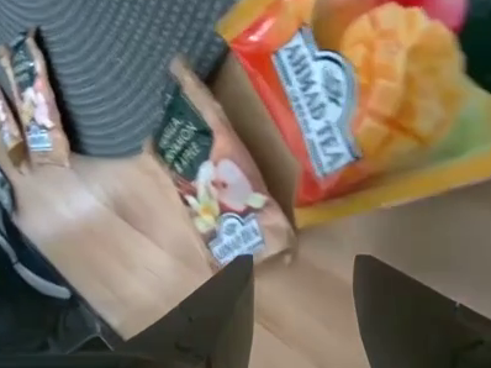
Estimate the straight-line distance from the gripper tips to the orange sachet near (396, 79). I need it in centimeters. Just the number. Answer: 5.5
